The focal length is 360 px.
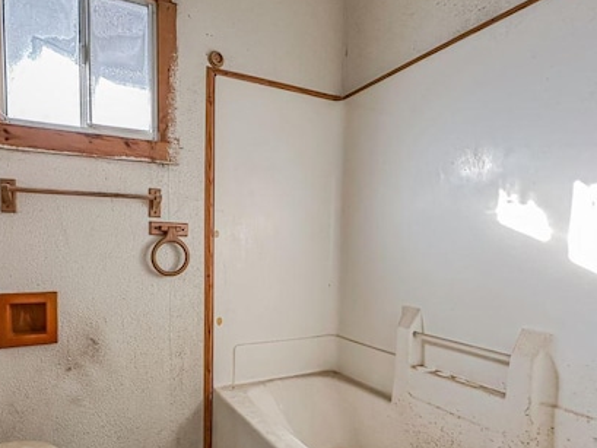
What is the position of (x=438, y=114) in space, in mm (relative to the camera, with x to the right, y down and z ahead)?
(588, -466, 1818)

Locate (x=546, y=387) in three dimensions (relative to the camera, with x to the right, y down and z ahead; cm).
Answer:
(84, 58, 138)

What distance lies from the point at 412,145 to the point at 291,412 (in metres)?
1.47

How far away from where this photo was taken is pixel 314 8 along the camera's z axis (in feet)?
7.26

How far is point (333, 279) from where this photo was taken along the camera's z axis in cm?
222

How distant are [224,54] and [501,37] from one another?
1.15m

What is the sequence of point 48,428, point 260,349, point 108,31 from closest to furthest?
point 48,428 < point 108,31 < point 260,349

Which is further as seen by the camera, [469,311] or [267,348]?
[267,348]

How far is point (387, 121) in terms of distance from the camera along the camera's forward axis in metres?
2.05

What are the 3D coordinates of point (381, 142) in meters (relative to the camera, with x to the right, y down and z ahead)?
(0.40, -0.41, 2.08)

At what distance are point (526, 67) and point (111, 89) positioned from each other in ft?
5.34

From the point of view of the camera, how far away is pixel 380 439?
1.80 metres

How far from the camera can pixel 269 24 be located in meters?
2.02

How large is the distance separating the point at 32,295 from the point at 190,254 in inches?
27.2

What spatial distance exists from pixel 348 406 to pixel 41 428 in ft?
4.96

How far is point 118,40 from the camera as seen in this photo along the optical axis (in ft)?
5.27

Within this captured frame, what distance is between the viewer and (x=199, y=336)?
1.68 m

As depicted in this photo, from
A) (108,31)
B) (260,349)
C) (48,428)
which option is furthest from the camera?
(260,349)

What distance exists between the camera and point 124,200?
151cm

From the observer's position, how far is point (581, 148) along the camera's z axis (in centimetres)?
140

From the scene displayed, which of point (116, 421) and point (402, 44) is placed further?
point (402, 44)

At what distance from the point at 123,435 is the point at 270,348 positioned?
33.6 inches

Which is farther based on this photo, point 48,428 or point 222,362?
point 222,362
